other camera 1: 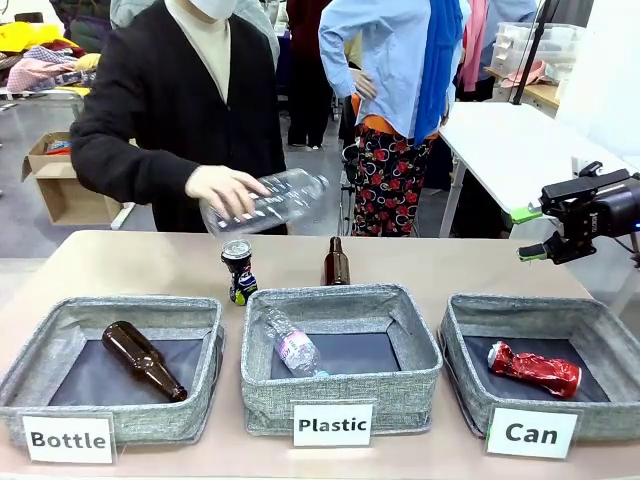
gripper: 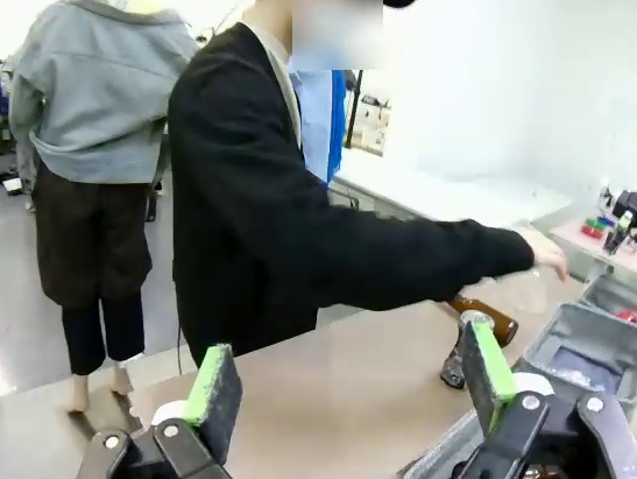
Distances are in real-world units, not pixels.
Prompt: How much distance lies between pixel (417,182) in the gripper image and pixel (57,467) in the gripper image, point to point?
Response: 1912 mm

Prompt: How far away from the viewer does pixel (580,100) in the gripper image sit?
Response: 2850 mm

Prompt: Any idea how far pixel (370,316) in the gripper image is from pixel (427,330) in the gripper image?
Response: 117 mm

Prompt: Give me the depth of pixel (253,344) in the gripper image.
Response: 779 mm

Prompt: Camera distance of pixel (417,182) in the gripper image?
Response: 1933 mm

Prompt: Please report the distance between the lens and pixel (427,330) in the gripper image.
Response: 801 mm

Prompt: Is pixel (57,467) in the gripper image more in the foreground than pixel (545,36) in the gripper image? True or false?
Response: True

